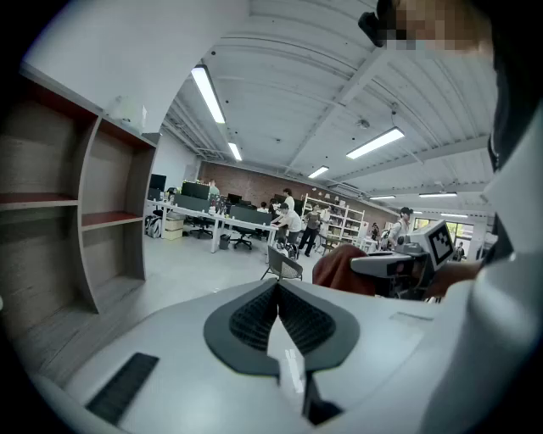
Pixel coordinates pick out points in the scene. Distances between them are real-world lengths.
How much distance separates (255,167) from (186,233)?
3.394 m

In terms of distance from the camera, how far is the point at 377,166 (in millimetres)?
3092

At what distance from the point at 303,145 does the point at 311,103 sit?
52.54 inches

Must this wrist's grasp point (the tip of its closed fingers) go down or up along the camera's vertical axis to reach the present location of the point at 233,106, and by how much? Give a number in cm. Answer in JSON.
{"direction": "up", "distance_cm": 231.9}

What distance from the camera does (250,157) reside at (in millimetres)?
4578

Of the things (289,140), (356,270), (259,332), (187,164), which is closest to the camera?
(259,332)

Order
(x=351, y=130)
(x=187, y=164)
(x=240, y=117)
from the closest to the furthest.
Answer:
(x=351, y=130)
(x=240, y=117)
(x=187, y=164)

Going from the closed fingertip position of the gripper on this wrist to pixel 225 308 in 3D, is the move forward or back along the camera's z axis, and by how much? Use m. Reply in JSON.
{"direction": "back", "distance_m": 0.048}

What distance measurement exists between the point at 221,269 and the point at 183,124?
3.905 meters

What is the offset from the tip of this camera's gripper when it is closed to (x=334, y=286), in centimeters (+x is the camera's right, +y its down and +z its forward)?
(10.0, 7.2, 8.7)

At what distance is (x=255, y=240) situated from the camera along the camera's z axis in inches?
160.63

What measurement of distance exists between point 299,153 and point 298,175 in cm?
147.6

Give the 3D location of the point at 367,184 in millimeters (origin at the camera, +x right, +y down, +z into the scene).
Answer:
(3702, -1256, 4314)

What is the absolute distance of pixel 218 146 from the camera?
3.992m

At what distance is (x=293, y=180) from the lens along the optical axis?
490.4cm

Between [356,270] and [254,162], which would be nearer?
[356,270]

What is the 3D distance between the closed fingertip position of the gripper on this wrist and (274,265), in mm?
1566

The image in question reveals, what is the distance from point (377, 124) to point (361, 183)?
10.713 ft

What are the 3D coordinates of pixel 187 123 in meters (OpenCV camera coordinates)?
(-2.259, -2.434, 2.536)

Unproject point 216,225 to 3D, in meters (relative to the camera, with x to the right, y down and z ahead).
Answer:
(-1.162, 0.199, 2.491)

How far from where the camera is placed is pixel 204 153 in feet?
14.581

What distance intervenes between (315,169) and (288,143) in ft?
5.259

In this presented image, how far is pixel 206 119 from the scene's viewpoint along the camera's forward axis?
251.7 cm

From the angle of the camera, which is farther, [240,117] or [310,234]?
[310,234]

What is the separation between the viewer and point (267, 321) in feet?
0.287

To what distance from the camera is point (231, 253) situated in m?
2.721

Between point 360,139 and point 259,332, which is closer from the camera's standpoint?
point 259,332
